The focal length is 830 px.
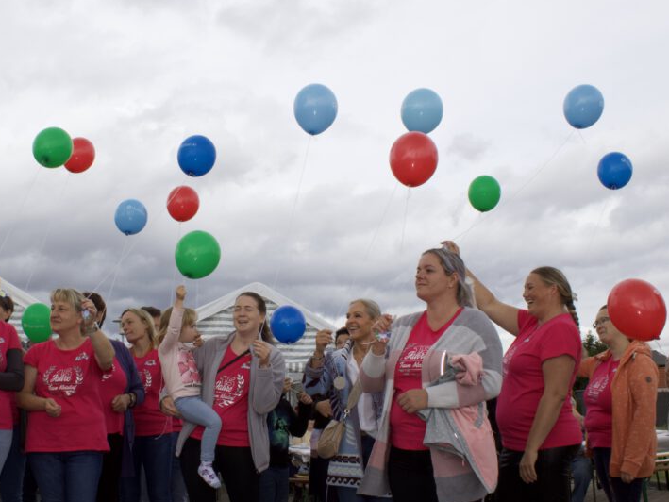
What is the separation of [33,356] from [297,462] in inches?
232

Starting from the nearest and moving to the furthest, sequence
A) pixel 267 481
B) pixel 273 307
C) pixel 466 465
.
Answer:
pixel 466 465, pixel 267 481, pixel 273 307

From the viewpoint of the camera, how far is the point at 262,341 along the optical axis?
5155 millimetres

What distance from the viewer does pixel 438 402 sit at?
147 inches

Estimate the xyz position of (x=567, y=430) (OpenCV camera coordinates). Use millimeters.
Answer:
(1227, 951, 4485)

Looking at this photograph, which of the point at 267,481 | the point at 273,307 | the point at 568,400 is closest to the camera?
the point at 568,400

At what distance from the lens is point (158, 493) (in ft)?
20.1

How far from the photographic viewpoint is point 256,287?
1528cm

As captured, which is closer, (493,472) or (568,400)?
(493,472)

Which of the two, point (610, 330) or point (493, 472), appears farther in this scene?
point (610, 330)

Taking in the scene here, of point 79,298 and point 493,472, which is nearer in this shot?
point 493,472

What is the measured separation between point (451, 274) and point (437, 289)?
12 cm

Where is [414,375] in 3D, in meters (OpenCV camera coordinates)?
(0.38, 0.59, 3.97)

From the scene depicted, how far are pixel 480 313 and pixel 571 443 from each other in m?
1.00

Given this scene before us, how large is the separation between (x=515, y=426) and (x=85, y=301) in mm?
2715

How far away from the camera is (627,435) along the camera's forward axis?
513 cm

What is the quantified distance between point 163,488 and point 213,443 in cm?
163

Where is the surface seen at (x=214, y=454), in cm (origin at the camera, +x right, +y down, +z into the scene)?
(-70, 120, 482)

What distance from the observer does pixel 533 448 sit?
433cm

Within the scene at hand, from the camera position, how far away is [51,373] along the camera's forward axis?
4974 mm

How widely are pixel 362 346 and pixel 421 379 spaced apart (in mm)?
1278

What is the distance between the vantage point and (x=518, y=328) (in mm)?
5016

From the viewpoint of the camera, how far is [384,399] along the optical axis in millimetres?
4196
